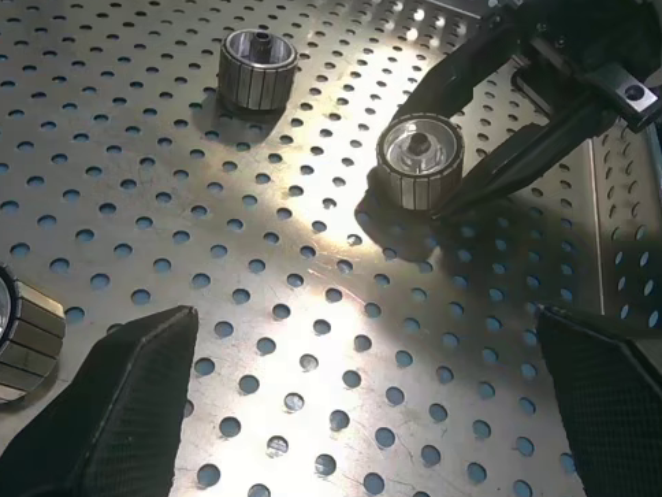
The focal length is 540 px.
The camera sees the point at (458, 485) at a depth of 0.16 m.
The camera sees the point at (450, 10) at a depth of 0.38 m.
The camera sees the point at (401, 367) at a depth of 0.18 m.
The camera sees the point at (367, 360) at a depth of 0.18 m.
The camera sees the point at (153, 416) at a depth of 0.08 m.
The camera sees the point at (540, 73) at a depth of 0.24 m.
